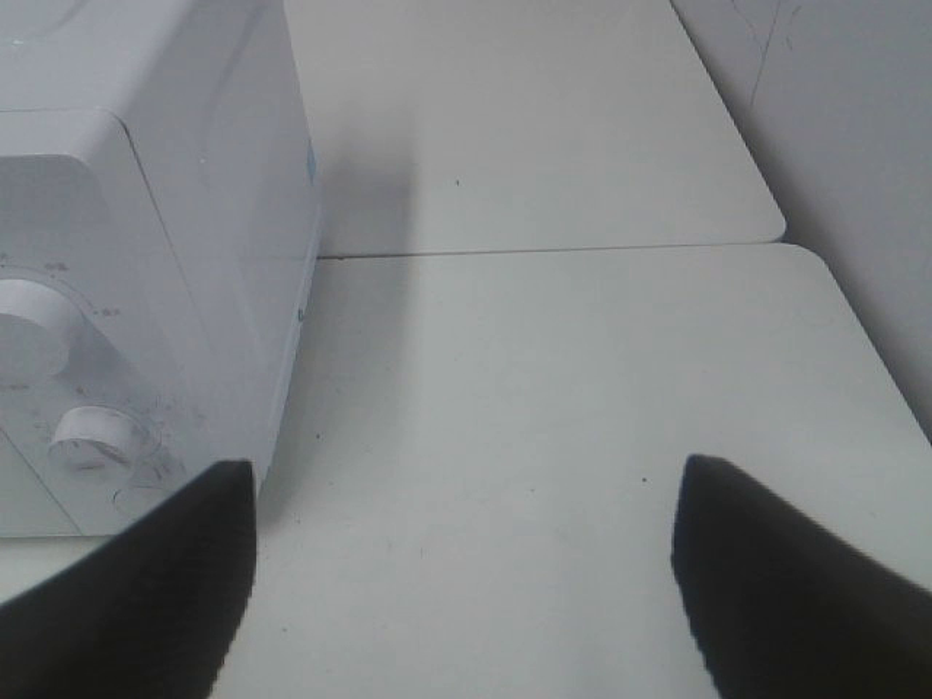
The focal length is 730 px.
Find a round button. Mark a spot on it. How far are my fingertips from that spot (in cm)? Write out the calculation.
Where the fingertips would meet: pixel (466, 509), depth ≈ 12.0 cm
Round button: pixel (40, 324), depth ≈ 26.7 cm
Ahead = object depth - fingertip depth = 26.7 - 12.0 = 14.7 cm
Right of the fingertips ≈ -15.5 cm
Down from the fingertips ≈ -3.0 cm
Straight-line distance = √(ahead² + right² + down²) = √(14.7² + (-15.5)² + (-3.0)²) = 21.6 cm
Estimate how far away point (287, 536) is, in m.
0.42
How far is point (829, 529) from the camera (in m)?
0.41
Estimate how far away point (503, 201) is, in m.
0.64
